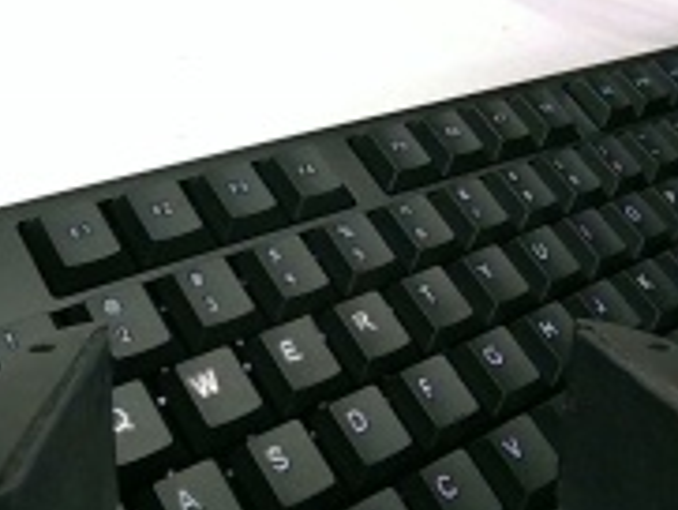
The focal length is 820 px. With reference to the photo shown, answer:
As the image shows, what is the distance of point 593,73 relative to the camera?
0.887 ft

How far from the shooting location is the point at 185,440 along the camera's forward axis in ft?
0.48

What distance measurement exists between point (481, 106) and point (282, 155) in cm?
6.7

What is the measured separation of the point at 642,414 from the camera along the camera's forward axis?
0.295ft

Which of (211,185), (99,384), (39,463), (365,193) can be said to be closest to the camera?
(39,463)

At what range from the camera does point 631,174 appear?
236mm

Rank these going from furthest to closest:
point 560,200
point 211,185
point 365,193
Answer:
point 560,200 > point 365,193 > point 211,185

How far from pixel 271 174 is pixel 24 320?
0.230 ft

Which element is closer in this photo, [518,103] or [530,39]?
[518,103]

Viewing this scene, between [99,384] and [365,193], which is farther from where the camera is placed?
[365,193]

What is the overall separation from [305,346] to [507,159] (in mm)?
95

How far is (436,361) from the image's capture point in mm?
171

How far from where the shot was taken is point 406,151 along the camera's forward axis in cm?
20.7

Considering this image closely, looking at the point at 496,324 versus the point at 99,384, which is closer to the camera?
the point at 99,384

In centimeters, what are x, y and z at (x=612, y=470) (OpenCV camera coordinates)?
(3.2, 2.5, 9.6)

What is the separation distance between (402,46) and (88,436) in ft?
0.72

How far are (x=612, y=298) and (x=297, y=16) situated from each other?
0.448 feet

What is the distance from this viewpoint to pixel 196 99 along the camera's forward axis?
22.9 cm

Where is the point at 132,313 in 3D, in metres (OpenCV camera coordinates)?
(-0.039, 0.011, 0.152)

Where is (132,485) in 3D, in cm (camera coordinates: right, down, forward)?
(-3.6, 4.0, 13.6)

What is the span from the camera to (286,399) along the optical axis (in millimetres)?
155

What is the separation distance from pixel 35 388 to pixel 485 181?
0.505 ft

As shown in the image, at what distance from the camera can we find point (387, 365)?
170 millimetres
